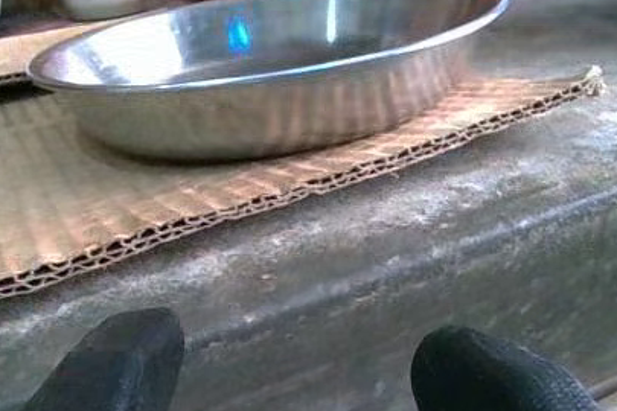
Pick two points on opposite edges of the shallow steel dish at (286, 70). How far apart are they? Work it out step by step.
Physical size ≈ 12.5 cm
Endpoints: (68, 104), (473, 42)
Size in the image = sqrt((473 - 68)^2 + (104 - 42)^2) = 410 px
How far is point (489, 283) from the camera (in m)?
0.16
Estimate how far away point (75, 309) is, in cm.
13.7
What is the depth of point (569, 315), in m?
0.18
